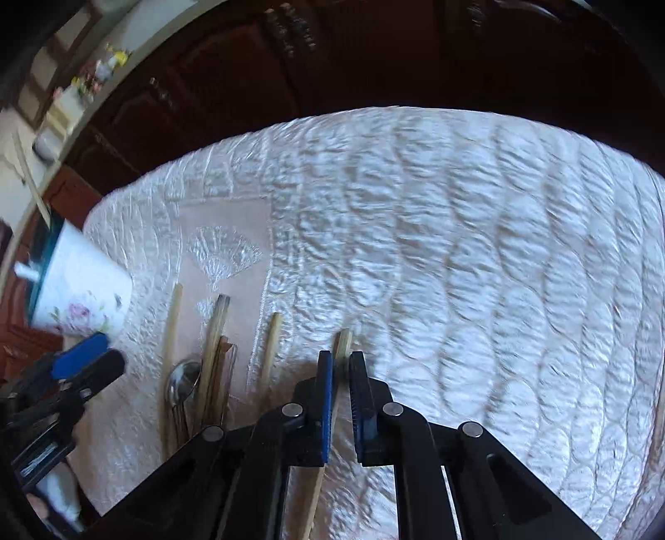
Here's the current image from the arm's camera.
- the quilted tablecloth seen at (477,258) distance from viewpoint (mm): 120
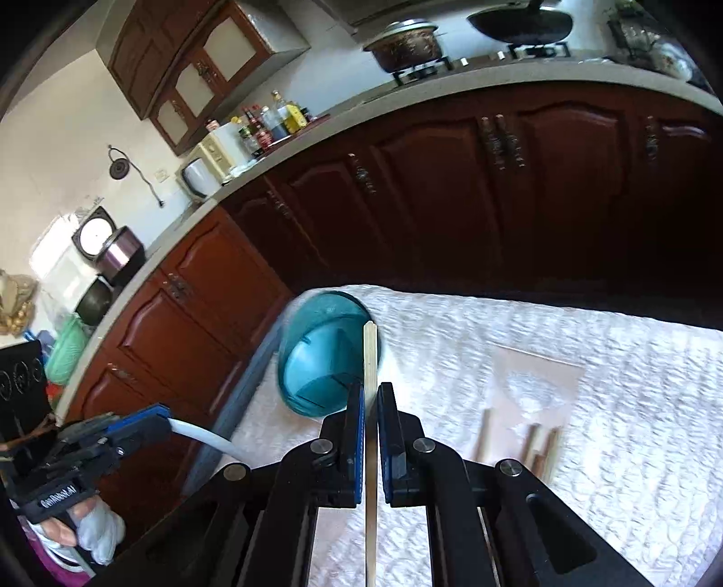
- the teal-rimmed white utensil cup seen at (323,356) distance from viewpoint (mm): 313
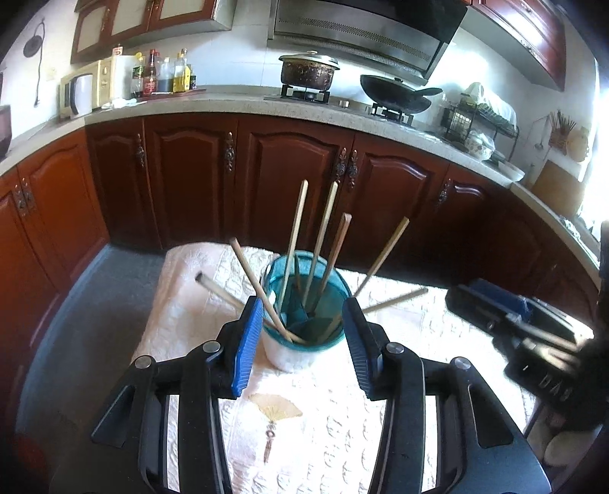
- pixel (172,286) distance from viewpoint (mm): 362
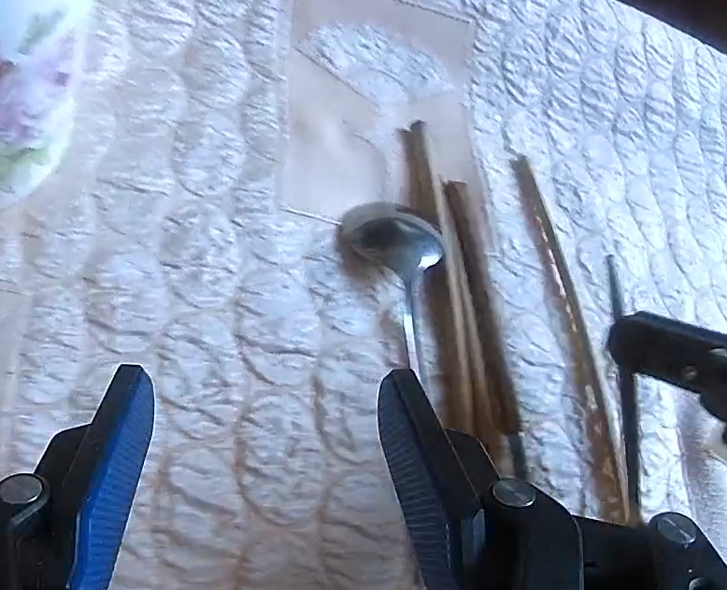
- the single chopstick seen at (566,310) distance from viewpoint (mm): 254
